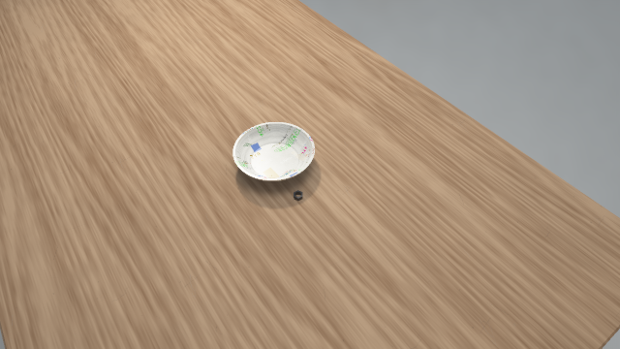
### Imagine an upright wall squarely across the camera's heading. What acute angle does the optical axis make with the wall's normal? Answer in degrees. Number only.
49

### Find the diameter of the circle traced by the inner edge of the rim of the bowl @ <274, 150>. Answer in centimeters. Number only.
8.5

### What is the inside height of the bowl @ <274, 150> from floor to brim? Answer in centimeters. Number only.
1.7

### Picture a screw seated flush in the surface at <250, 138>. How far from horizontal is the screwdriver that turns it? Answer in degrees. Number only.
40

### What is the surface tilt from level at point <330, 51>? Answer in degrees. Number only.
0

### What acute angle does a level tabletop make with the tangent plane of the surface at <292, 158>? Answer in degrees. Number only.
0

